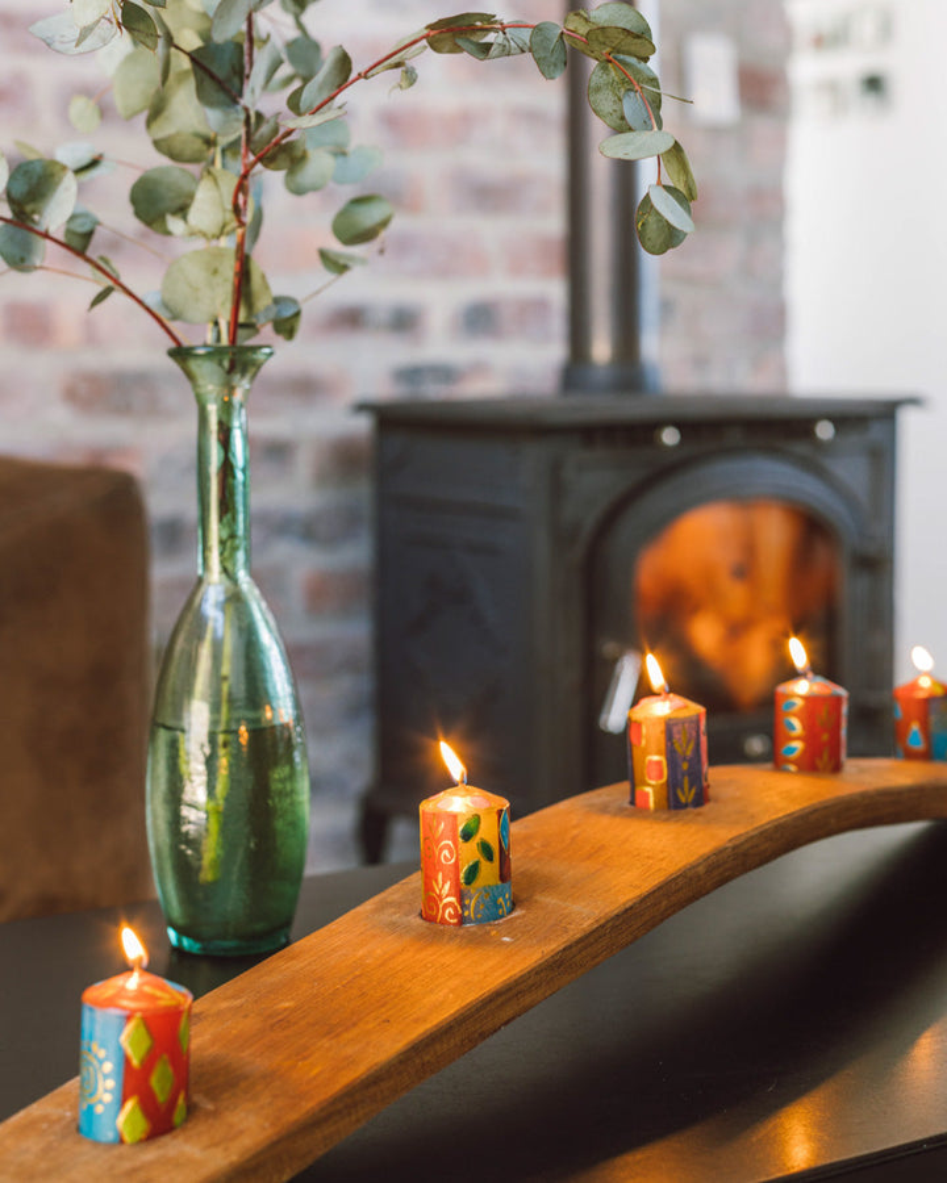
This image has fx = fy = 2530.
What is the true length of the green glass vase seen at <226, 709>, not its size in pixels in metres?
Roughly 0.34 m at its longest.
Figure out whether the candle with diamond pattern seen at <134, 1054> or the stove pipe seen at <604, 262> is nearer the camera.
The candle with diamond pattern is closer.
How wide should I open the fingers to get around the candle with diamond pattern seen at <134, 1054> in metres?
Somewhere near 0.05 m.
